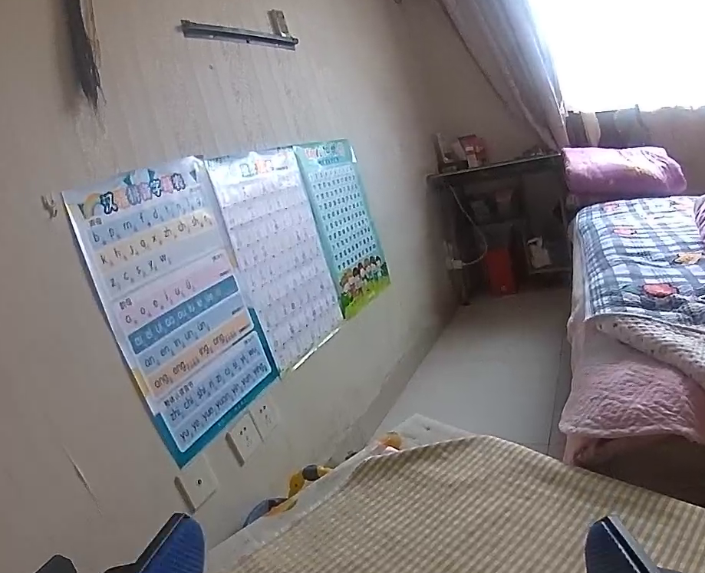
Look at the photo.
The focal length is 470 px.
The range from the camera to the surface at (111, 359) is 31 inches.
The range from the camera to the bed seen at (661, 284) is 31 inches.
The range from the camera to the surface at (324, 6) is 68 inches.
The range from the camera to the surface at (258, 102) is 50 inches.
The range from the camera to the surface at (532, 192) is 98 inches.
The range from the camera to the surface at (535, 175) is 96 inches.
